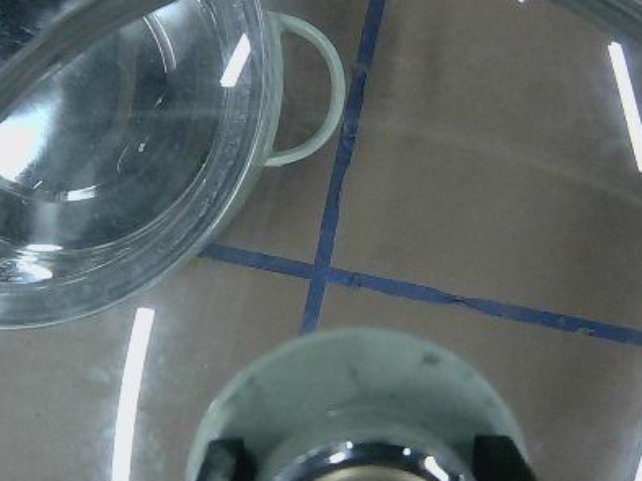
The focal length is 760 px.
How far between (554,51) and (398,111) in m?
0.10

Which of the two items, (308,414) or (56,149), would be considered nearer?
(308,414)

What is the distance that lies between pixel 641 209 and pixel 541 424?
15.3 centimetres

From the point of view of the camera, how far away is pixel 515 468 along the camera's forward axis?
14.1 centimetres

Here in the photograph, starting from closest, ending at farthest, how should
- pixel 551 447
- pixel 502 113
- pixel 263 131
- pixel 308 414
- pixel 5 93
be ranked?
pixel 308 414 → pixel 5 93 → pixel 263 131 → pixel 502 113 → pixel 551 447

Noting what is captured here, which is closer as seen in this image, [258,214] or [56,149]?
[56,149]

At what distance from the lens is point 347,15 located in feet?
1.47

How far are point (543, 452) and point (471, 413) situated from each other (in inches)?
15.37

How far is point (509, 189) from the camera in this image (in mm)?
484

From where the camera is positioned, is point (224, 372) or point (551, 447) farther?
point (551, 447)

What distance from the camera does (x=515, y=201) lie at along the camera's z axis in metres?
0.49

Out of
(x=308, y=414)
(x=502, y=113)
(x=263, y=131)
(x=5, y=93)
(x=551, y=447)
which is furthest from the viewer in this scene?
(x=551, y=447)

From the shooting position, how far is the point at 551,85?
44.5 cm

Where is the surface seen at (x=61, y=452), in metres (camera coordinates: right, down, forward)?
(-0.155, 0.126, 0.452)

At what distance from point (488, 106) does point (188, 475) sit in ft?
1.17

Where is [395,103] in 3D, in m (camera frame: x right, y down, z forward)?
(0.046, -0.086, 0.472)

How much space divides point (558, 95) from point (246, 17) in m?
0.20

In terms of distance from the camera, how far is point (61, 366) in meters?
0.43

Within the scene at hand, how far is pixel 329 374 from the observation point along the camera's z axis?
149 mm

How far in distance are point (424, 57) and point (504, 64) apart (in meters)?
0.05

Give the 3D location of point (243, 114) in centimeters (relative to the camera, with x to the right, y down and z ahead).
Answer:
(-3.7, -5.9, 35.6)

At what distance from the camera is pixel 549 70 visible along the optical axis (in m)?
0.44

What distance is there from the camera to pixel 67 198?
376mm
